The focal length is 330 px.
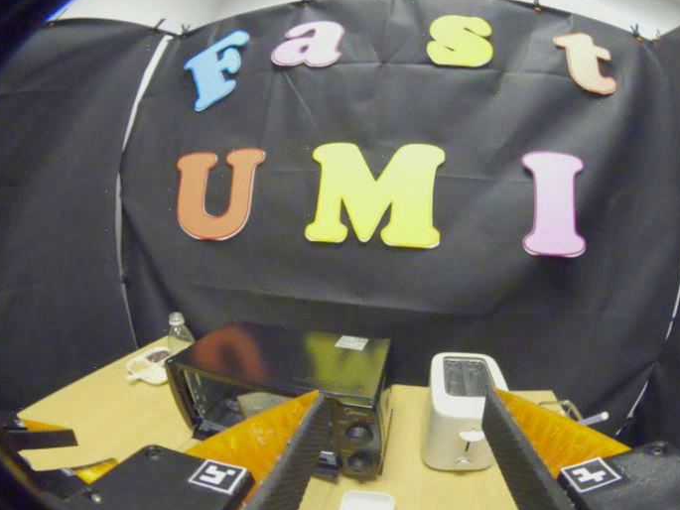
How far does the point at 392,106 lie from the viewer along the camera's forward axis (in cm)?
78.1

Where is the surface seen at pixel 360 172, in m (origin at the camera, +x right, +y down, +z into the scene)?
(0.049, -0.246, 0.808)

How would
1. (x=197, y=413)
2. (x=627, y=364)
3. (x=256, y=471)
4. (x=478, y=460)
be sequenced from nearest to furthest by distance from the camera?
(x=256, y=471), (x=478, y=460), (x=197, y=413), (x=627, y=364)

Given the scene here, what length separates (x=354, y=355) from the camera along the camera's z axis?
0.501 m

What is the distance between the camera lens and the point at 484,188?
2.344ft

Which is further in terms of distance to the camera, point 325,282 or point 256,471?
point 325,282

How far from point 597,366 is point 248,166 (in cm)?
121.1

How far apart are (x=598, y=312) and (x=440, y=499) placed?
0.673 metres

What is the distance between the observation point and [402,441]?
1.596 ft

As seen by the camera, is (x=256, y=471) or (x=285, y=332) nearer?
(x=256, y=471)

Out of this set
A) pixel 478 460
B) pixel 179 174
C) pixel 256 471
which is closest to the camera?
pixel 256 471

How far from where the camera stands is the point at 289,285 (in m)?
0.859

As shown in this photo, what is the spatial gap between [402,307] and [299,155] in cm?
54.4

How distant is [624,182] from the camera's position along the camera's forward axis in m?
0.580

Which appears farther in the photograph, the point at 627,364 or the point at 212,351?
the point at 627,364

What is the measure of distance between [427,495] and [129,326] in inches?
50.47

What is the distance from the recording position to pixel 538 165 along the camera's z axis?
0.662m

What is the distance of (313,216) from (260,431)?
763 mm

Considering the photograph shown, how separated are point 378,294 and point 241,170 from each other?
0.570m

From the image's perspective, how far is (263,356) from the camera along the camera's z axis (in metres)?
0.484

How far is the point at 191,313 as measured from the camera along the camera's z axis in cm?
97.3

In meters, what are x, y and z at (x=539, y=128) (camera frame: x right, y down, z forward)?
(0.506, -0.396, 0.661)

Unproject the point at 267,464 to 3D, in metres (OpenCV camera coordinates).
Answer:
(-0.027, 0.075, 0.080)
